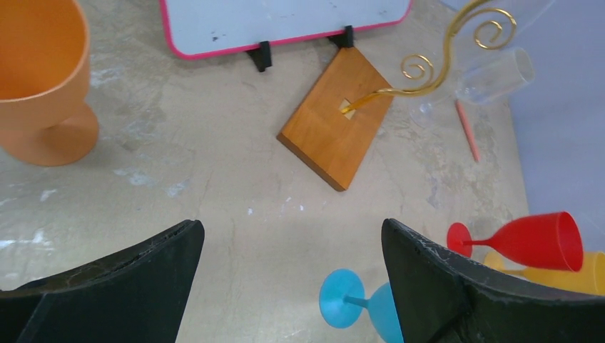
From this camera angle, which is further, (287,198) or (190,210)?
(287,198)

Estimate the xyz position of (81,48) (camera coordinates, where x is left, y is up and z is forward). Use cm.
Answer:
(13.1, 7.3, 17.6)

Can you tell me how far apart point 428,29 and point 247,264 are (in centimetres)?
60.0

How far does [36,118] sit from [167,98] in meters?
0.178

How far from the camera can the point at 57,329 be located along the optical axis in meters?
0.061

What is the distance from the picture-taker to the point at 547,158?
727 mm

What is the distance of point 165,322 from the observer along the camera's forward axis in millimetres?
107

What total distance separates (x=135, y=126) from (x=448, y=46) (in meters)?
0.333

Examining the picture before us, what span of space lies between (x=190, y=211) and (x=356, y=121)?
264 millimetres

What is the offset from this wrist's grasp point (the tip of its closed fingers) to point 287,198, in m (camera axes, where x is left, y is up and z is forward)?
(0.018, -0.006, 0.247)

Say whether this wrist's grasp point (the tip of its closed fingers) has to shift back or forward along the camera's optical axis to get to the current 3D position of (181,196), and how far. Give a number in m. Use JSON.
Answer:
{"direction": "forward", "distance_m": 0.181}

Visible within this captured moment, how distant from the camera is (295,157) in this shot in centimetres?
41.3

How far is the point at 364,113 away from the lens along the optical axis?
46.7 centimetres

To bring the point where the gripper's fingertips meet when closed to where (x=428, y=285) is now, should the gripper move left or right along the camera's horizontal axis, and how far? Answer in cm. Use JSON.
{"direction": "right", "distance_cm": 4.5}

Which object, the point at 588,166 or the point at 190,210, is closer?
the point at 190,210

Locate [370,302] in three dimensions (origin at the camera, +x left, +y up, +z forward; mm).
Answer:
(-67, -134, 319)

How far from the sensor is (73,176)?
28.4 cm

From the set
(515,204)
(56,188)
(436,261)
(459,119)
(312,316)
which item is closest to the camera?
(436,261)

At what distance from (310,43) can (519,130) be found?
0.635 meters

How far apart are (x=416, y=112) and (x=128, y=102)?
0.465 meters

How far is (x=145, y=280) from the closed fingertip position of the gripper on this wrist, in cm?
6.9

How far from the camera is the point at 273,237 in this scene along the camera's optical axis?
1.230 ft

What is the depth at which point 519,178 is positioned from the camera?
72.6 cm

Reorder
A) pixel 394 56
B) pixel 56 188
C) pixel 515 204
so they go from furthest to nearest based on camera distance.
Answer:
pixel 515 204 → pixel 394 56 → pixel 56 188

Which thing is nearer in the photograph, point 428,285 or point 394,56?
point 428,285

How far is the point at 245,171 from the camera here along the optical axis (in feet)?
1.222

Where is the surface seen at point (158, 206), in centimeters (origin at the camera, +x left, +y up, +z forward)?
(15.4, -3.3, 31.6)
